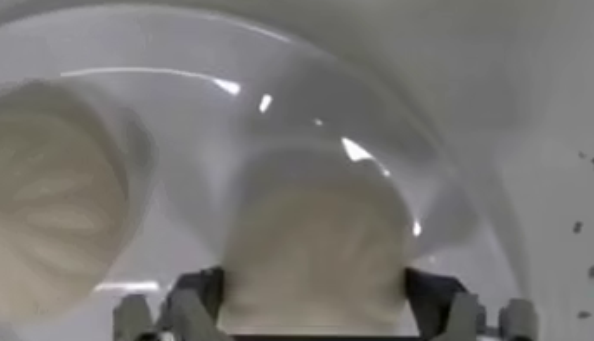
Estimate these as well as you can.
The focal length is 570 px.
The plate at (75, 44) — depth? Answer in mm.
The camera is 219 mm from the plate at (75, 44).
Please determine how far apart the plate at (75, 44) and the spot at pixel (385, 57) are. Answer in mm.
About 131 mm apart.
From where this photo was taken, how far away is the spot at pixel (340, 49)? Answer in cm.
Somewhere near 25.0 cm.
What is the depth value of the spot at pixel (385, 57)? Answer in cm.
25.2 cm or so.
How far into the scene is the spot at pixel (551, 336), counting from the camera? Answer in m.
About 0.263 m from the camera.
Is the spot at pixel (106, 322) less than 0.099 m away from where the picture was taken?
No
